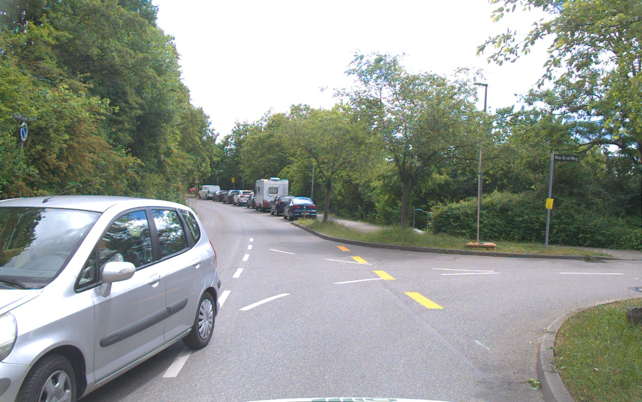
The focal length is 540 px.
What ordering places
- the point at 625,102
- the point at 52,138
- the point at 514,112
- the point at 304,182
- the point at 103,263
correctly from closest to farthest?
the point at 103,263 < the point at 625,102 < the point at 52,138 < the point at 514,112 < the point at 304,182

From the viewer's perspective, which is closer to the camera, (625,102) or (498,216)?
(625,102)

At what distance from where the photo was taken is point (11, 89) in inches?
401

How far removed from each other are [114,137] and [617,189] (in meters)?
18.4

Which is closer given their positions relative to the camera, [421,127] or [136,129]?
[421,127]

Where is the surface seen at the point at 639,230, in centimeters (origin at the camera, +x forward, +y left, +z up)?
(1789, -1038, -103)

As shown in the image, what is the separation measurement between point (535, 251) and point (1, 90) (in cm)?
1393

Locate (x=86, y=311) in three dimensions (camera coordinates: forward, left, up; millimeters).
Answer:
(3608, 1603, -720)

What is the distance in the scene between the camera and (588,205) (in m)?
19.9

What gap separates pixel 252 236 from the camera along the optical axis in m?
22.2

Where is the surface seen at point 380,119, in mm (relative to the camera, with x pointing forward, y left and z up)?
(17145, -1729, 2373)

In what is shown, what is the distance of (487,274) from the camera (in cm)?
1181

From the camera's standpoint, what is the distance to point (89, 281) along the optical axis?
3.72 m

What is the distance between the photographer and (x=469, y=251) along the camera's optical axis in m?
16.3

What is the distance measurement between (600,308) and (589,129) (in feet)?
46.0

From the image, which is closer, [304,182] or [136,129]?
[136,129]

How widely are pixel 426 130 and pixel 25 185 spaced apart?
11786 millimetres

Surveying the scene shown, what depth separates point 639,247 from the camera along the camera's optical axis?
1760 centimetres

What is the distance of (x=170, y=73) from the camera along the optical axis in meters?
23.6

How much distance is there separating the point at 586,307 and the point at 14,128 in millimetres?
11284

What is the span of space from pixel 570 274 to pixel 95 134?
43.3ft

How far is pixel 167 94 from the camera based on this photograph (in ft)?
65.9

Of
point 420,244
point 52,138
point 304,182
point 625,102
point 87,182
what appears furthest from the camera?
point 304,182
